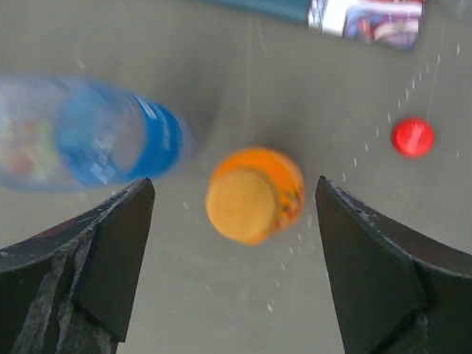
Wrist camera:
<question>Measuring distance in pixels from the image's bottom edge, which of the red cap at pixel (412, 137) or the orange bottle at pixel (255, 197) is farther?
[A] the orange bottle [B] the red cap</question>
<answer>B</answer>
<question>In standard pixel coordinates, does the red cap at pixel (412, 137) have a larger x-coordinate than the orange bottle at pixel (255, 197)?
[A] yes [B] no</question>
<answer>A</answer>
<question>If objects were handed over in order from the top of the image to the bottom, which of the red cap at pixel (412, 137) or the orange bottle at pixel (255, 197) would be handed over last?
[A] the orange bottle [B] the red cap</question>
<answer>A</answer>
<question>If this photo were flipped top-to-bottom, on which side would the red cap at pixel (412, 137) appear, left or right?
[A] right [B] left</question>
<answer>A</answer>
